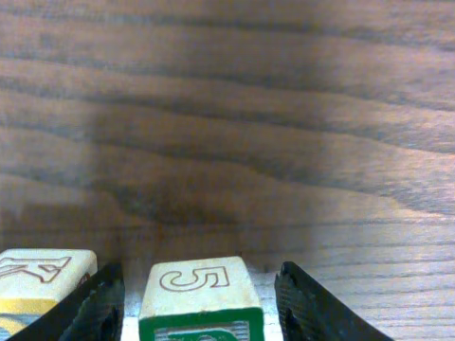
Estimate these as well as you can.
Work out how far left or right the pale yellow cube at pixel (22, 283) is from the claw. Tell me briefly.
Close to 4.3 cm left.
